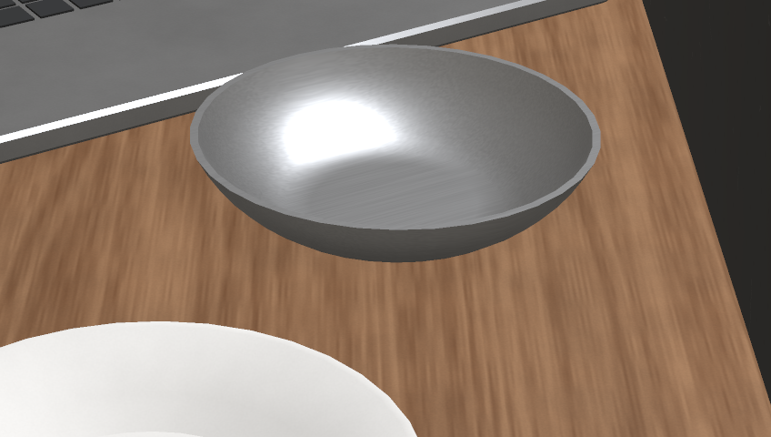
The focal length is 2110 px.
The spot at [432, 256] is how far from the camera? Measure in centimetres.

~73.4 centimeters

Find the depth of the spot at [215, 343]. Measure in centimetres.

~67.7 centimeters

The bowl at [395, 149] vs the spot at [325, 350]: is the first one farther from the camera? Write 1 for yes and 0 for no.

1

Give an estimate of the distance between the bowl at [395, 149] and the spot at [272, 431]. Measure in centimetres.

~20.2 centimeters

